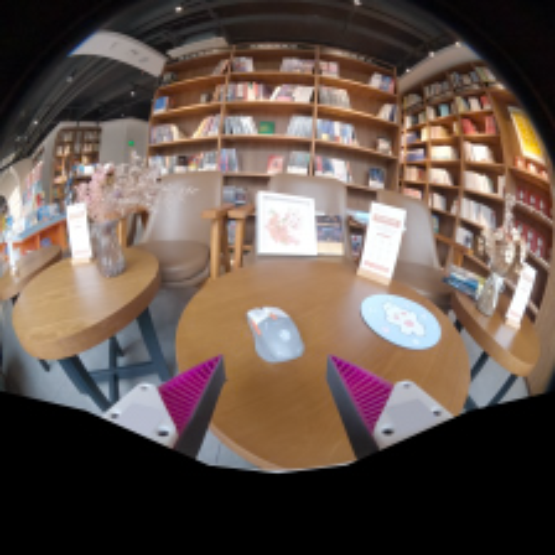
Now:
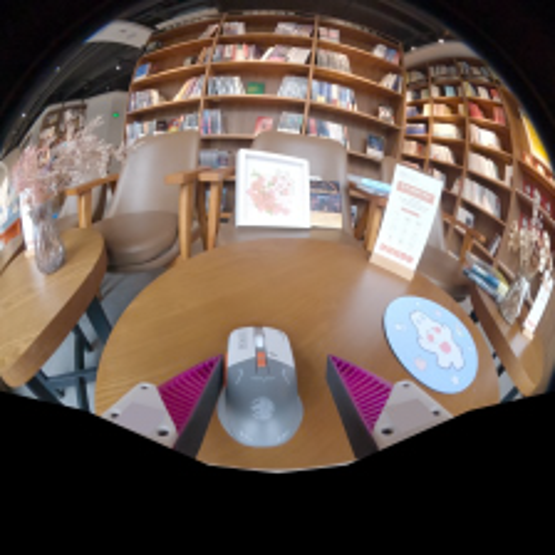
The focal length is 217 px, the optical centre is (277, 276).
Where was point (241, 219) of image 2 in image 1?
[261, 248]
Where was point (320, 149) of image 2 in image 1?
[324, 188]
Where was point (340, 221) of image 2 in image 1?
[342, 249]
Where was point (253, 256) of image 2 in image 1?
[274, 271]
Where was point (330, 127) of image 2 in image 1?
[334, 163]
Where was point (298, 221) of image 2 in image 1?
[307, 250]
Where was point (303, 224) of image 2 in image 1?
[311, 252]
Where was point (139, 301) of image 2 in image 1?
[201, 293]
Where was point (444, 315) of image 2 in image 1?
[412, 306]
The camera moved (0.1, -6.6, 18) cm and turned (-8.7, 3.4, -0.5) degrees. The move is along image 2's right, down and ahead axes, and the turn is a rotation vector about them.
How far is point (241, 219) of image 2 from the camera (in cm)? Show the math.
Match in image 1: (261, 248)
Lens distortion: small
Without the rotation = (261, 248) rotated by (8.7, -3.4, 0.5) degrees = (248, 213)
Shift in x = 248 - 241 = 7 px, too small to triangulate
Estimated depth ≈ 72.5 cm
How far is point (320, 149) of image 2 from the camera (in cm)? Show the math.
Match in image 1: (324, 188)
Lens distortion: too large to triangulate
Estimated depth ≈ 86.1 cm
